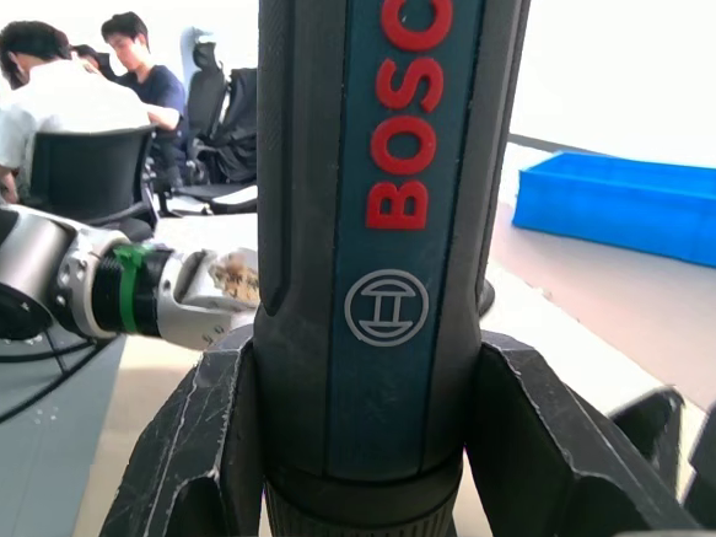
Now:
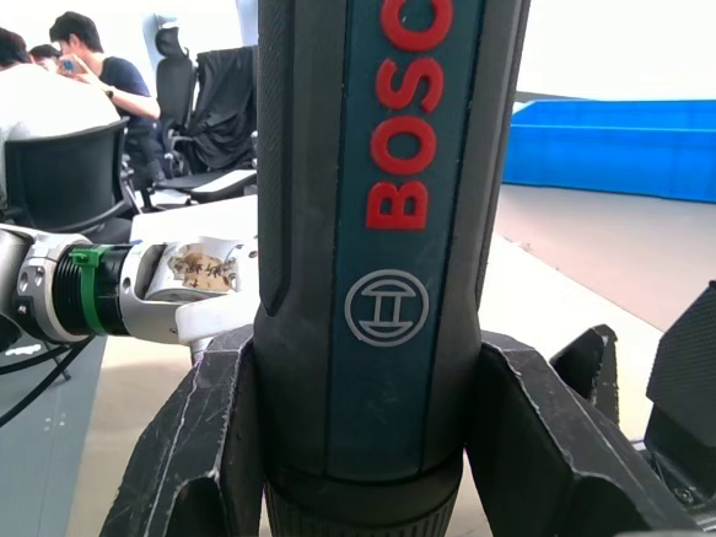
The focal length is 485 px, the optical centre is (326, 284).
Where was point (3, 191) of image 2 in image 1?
[26, 180]
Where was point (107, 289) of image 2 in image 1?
[146, 290]
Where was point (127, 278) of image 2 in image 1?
[167, 281]
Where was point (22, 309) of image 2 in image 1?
[60, 300]
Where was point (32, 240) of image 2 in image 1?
[75, 233]
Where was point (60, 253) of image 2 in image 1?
[103, 249]
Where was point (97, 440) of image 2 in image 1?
[110, 440]
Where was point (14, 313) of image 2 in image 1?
[51, 304]
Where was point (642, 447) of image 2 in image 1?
hidden
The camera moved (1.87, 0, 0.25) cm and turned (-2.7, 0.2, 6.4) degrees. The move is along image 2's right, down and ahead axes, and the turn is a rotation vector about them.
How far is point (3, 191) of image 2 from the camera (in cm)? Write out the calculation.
Same point in image 1: (26, 180)
Lens distortion: small
Without the rotation = (26, 180) rotated by (2.7, -0.2, -6.4) degrees = (10, 190)
Parallax in x = 10 - 3 = 7 px, too small to triangulate
Depth by eye ~ 133.3 cm
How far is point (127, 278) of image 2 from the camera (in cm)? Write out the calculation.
Same point in image 1: (167, 281)
Lens distortion: small
Without the rotation = (167, 281) rotated by (2.7, -0.2, -6.4) degrees = (164, 276)
Parallax in x = 164 - 127 = 37 px
Pixels from centre = 164 - 326 = -162 px
Depth = (focal length * move right - pixels from centre * move ahead) / parallax = (485 * 1.87 - (-162) * 0.25) / 37 = (906.95 - (-40.5)) / 37 = 947.45 / 37 = 25.6 cm
